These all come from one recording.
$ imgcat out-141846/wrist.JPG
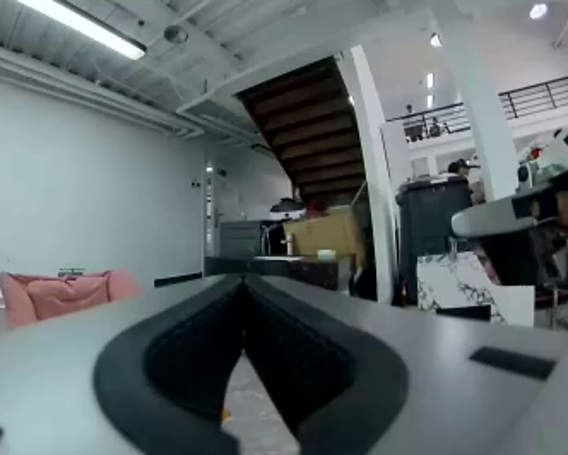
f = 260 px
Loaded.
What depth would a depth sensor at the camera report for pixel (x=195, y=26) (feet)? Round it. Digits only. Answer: 6
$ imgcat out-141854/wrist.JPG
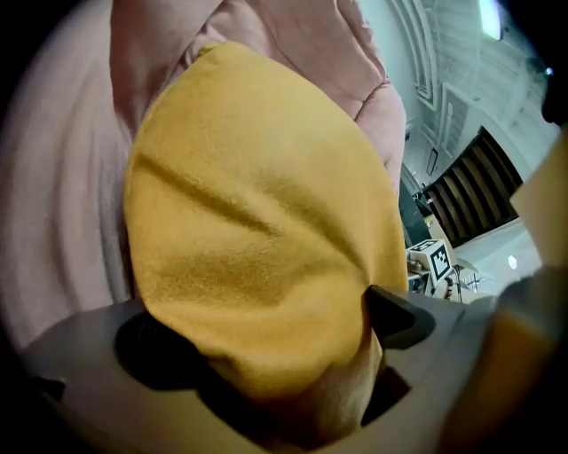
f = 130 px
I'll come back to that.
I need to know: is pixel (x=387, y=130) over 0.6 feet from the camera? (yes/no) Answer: yes
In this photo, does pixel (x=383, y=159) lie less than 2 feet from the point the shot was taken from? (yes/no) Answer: yes
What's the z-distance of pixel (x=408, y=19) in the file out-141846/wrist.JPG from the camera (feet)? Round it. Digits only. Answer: 6
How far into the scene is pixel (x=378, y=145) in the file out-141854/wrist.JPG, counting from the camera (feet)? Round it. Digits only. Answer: 1
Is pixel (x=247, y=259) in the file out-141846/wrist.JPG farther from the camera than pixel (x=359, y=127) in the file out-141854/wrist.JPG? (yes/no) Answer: yes
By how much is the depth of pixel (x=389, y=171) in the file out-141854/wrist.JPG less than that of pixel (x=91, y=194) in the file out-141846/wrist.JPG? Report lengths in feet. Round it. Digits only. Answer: 7
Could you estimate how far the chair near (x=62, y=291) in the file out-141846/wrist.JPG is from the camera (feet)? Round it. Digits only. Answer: 3
